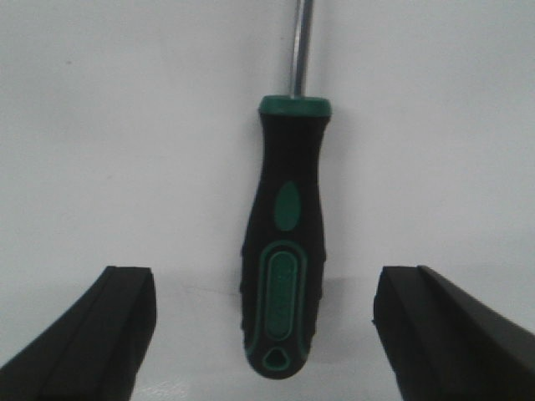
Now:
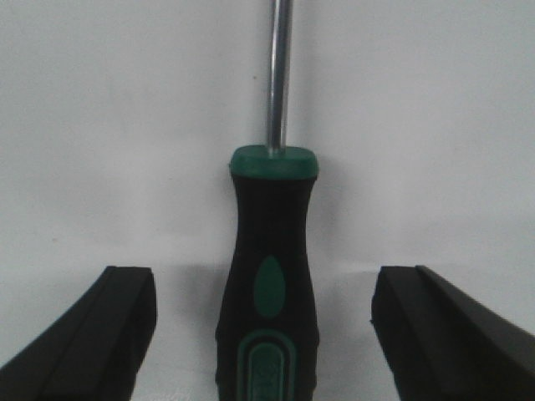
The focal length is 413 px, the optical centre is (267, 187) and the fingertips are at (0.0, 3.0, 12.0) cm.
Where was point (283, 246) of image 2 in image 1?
[301, 171]
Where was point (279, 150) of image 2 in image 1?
[300, 97]
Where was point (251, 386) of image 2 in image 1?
[269, 287]
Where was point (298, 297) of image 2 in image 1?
[313, 216]
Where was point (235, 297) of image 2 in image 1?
[261, 215]
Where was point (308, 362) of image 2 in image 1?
[316, 272]
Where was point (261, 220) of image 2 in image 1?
[284, 152]
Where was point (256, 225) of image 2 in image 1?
[280, 156]
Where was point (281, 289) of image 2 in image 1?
[299, 205]
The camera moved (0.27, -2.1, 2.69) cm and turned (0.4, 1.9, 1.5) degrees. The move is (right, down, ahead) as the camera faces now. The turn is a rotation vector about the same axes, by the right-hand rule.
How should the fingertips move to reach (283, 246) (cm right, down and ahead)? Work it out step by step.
Match in image 1: (301, 171)
Lens distortion: small
Corrected for the turn = (301, 171) rotated by (-0.4, -1.9, -1.5) degrees = (287, 173)
Shift in y = 173 - 246 = -73 px
Pixels from centre = 173 - 187 = -14 px
Depth = (focal length * move down - pixels from centre * move ahead) / shift = (413 * (-2.1) - (-14) * 2.69) / (-73) = (-867.3 - (-37.66)) / (-73) = -829.64 / (-73) = 11.4 cm
Right of the camera = (x - centre x) * depth / focal length = (283 - 267) * 11.4 / 413 = 0.4 cm
Down from the camera = (y - centre y) * depth / focal length = (246 - 187) * 11.4 / 413 = 1.6 cm
From the fingertips = (right, down, depth) - fingertips = (0.4, 1.6, 11.4) - (0.0, 3.0, 12.0) = (0.4, -1.4, -0.6) cm
If I closed now, would that point be between the fingertips? maybe
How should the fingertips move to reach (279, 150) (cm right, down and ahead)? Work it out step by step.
Match in image 1: (300, 97)
Lens distortion: small
Corrected for the turn = (300, 97) rotated by (-0.4, -1.9, -1.5) degrees = (284, 100)
Shift in y = 100 - 150 = -50 px
Pixels from centre = 100 - 187 = -87 px
Depth = (focal length * move down - pixels from centre * move ahead) / shift = (413 * (-2.1) - (-87) * 2.69) / (-50) = (-867.3 - (-234.03)) / (-50) = -633.27 / (-50) = 12.7 cm
Right of the camera = (x - centre x) * depth / focal length = (279 - 267) * 12.7 / 413 = 0.4 cm
Down from the camera = (y - centre y) * depth / focal length = (150 - 187) * 12.7 / 413 = -1.1 cm
From the fingertips = (right, down, depth) - fingertips = (0.4, -1.1, 12.7) - (0.0, 3.0, 12.0) = (0.4, -4.1, 0.7) cm
If I closed now, would that point be between the fingertips? no
